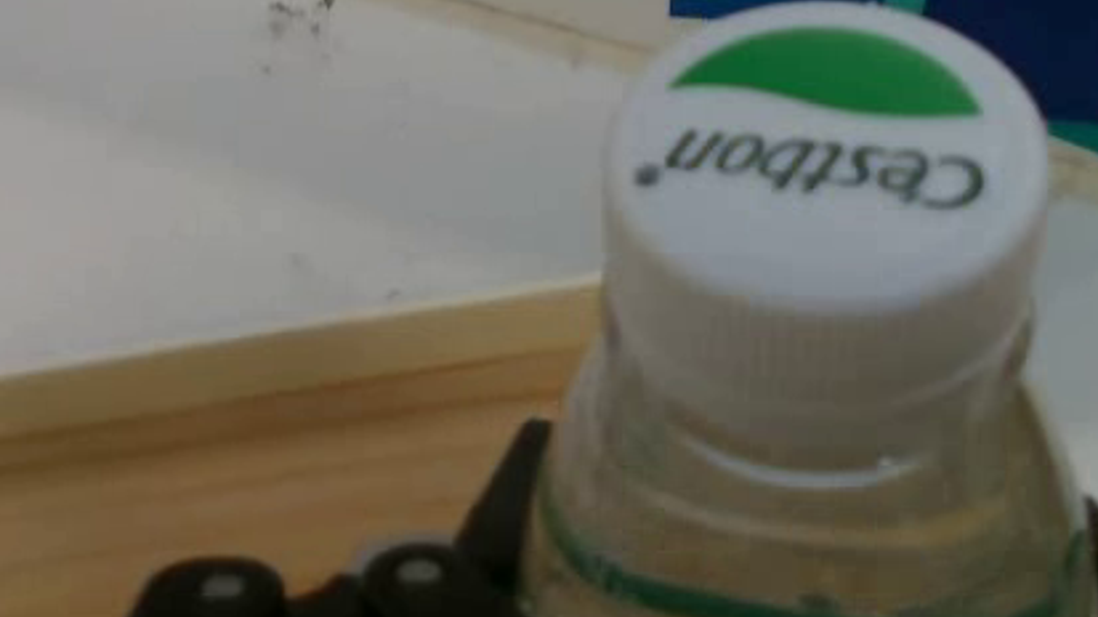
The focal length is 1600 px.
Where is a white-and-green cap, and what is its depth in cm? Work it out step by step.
Location: (828, 168)
Endpoints: (607, 215), (1040, 215)
Apparent span = 1040 - 607 = 433 px
Actual span ~ 3.4 cm
Depth = focal length * actual span / apparent span = 1600 * 3.4 / 433 = 12.6 cm
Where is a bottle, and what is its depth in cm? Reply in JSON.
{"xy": [921, 567], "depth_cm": 13.9}
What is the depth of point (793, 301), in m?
0.12
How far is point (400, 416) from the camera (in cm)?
32.5
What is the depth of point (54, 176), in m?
0.37
